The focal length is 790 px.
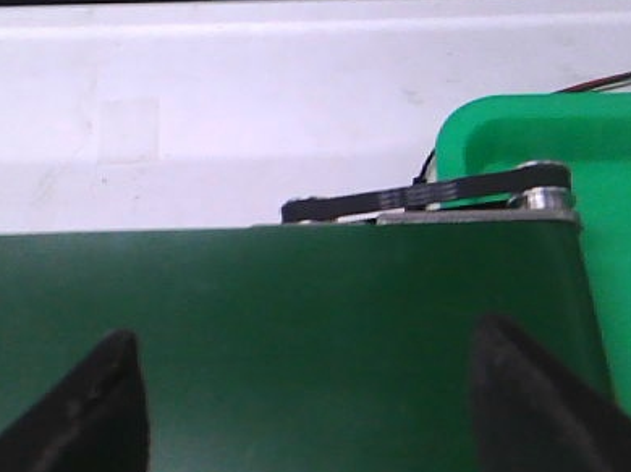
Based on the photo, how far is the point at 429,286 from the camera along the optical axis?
29.5 centimetres

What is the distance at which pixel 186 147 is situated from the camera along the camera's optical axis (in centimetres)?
39.6

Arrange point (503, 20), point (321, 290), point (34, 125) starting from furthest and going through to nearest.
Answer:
point (503, 20)
point (34, 125)
point (321, 290)

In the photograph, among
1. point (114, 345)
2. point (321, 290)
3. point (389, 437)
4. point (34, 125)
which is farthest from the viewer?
point (34, 125)

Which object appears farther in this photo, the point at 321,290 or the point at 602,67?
the point at 602,67

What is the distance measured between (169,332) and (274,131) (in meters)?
0.15

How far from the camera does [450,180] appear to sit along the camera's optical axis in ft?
1.05

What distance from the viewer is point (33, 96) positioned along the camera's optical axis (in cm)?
40.9

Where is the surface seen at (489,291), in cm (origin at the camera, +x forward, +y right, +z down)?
(29.4, 6.3, 2.0)

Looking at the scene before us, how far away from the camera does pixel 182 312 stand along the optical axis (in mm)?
290

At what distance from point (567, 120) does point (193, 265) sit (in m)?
0.19

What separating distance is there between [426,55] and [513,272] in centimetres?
17.0

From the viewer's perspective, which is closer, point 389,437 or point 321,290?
point 389,437

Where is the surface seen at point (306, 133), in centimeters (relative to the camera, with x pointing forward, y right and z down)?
(40.2, -0.5, -5.2)

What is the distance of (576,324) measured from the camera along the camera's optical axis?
29.0cm

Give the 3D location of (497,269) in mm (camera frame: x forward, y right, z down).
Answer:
(297, 67, 12)

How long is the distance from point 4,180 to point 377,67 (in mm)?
199

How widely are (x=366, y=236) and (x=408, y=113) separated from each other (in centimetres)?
12.6

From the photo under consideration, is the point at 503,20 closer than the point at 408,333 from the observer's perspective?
No

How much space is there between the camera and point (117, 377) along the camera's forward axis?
98 millimetres

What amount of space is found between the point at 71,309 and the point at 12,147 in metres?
0.14

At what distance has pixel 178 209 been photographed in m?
0.38

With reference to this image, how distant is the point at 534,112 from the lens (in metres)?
0.37
